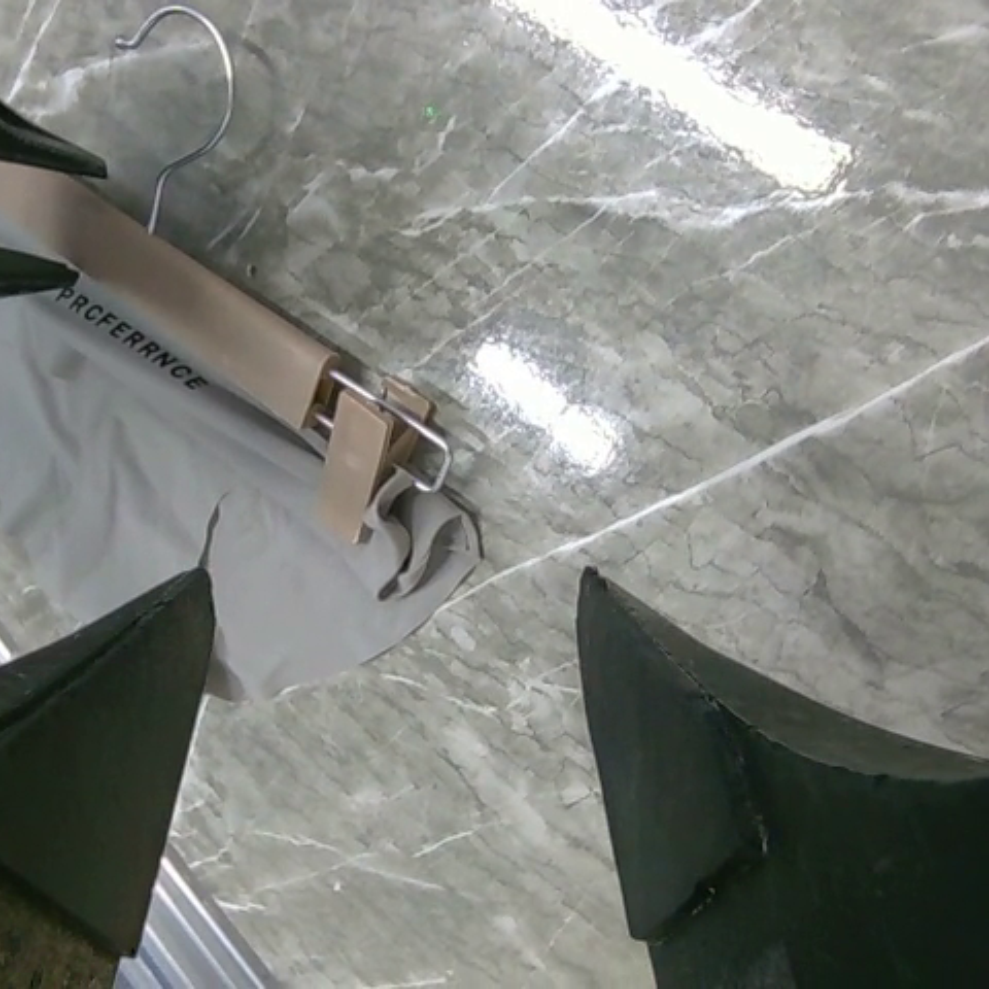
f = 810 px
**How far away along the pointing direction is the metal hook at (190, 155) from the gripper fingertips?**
Estimated 20.5 cm.

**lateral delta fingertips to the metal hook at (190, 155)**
8.1 cm left or so.

